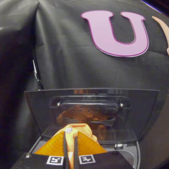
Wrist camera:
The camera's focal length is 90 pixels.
Of the surface at (84, 105) and the surface at (114, 59), the more distant from the viewpoint is the surface at (114, 59).
The camera sees the thin pale strip at pixel (35, 69) at a depth of 37 cm.
The z-distance from the camera to the surface at (82, 140) is 10 cm.
From the viewpoint of this photo, the surface at (63, 49) is 39 cm away.
The estimated distance from the surface at (69, 37) to the thin pale strip at pixel (35, 69) is 23 cm.
The distance between the camera and the surface at (60, 121) comes out to 23 cm.
Comparing the surface at (69, 37) with the surface at (117, 125), the object at greater depth is the surface at (69, 37).
Going straight from the surface at (60, 121) to the surface at (84, 105) covers 10 cm.
